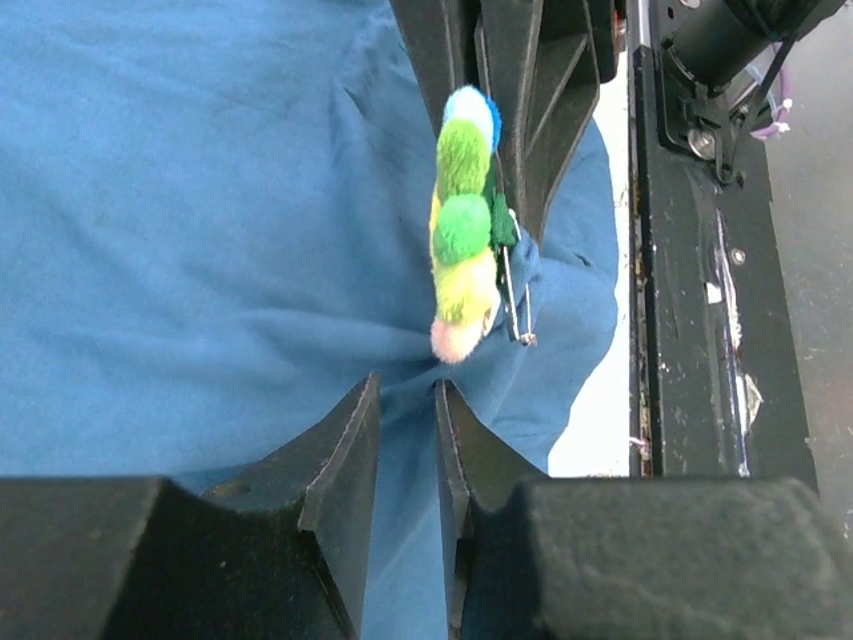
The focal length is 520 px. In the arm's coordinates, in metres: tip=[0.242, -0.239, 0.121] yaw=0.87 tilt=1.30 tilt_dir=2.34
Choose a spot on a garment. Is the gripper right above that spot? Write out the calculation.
Garment: at (217, 166)
Spot straight below the gripper: (407, 392)
Error right in the image ≈ -0.076 m
Error up in the image ≈ 0.140 m
Image right, in the arm's axes = (cos(yaw), sin(yaw)) = (cos(0.87), sin(0.87)) = (0.645, 0.764)
Image up, in the arm's axes = (-sin(yaw), cos(yaw)) = (-0.764, 0.645)
Move = error right × image right + error up × image up = -0.076 × (0.645, 0.764) + 0.140 × (-0.764, 0.645) = (-0.156, 0.032) m
New position = tip + move = (0.242, -0.239) + (-0.156, 0.032) = (0.086, -0.207) m
Distance to move = √((-0.156)² + 0.032²) = 0.159 m
Lined up (within 0.02 m)? 0.159 ≥ 0.02, so no
